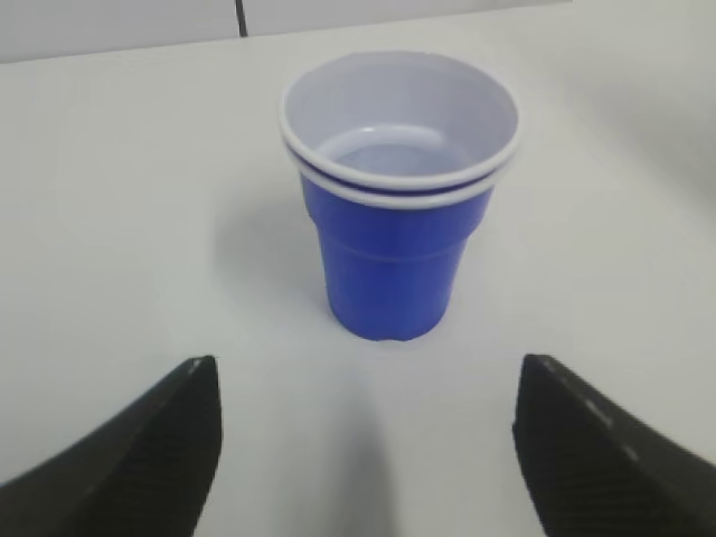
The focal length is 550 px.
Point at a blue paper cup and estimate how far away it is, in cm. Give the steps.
Location: (398, 139)
Opposite edges: (380, 53), (449, 298)
Size in pixels = √((449 − 380)² + (298 − 53)²) = 255 px
Real size ≈ 9.1 cm
Distance = focal length × real size / size in pixels = 550 × 9.1 / 255 = 19.6 cm
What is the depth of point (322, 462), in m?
0.18
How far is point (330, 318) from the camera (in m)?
0.22
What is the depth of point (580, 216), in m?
0.26
